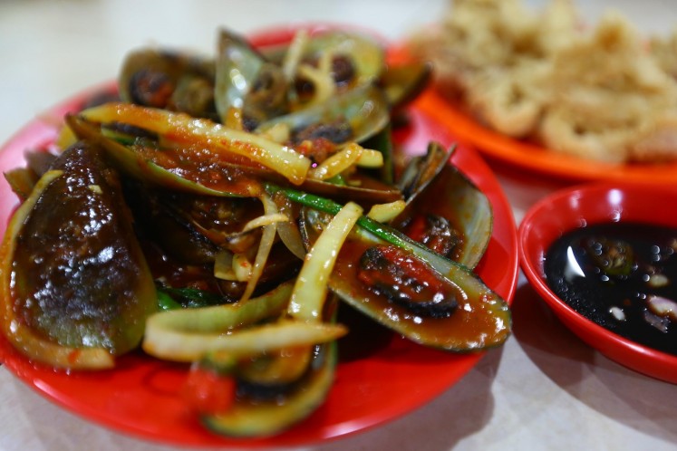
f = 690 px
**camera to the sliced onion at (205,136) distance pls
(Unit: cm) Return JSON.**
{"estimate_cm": 23.4}

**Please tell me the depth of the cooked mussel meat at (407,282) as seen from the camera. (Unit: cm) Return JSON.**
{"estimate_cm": 20.5}

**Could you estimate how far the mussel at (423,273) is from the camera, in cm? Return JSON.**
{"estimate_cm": 20.9}

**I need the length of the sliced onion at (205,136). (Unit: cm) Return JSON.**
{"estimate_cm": 8.0}

